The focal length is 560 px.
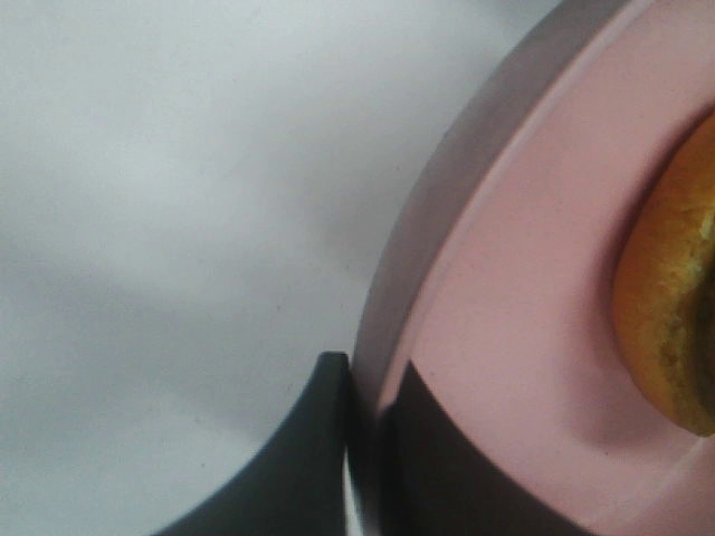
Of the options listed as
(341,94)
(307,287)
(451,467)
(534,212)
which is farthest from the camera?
(307,287)

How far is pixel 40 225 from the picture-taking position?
7.41 inches

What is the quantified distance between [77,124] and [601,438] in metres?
0.183

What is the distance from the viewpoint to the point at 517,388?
13.4 centimetres

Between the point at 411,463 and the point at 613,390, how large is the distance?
3.70 inches

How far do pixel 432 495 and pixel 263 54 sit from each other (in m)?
0.173

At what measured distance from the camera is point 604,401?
0.148 metres

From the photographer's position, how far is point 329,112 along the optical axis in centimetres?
22.4

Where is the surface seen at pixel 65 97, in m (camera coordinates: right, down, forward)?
(-0.092, -0.047, 0.178)

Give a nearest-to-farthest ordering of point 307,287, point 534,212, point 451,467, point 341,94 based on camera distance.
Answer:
point 451,467 → point 534,212 → point 341,94 → point 307,287

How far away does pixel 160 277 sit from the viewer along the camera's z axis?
21.5cm

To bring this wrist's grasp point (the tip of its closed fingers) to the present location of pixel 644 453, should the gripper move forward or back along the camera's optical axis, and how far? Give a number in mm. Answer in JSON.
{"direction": "forward", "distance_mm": 36}

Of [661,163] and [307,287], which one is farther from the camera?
[307,287]

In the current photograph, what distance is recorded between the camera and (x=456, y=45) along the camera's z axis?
24.1cm

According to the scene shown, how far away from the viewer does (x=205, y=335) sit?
0.235m

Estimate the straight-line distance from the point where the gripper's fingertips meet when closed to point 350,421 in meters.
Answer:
0.020

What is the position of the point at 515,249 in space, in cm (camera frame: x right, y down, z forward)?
(3.4, 0.1, 12.1)

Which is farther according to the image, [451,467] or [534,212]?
[534,212]

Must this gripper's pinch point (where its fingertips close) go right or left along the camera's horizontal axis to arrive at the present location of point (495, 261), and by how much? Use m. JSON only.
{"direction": "right", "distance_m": 0.029}

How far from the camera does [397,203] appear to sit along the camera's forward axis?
0.258m

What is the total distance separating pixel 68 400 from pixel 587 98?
20.8 cm

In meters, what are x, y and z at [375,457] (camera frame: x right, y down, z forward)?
(0.003, 0.035, 0.094)

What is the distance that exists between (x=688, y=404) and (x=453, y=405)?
59 mm

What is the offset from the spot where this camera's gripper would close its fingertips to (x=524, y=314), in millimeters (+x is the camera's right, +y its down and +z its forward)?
(38, -16, 9)

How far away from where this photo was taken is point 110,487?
240mm

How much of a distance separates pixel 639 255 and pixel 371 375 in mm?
78
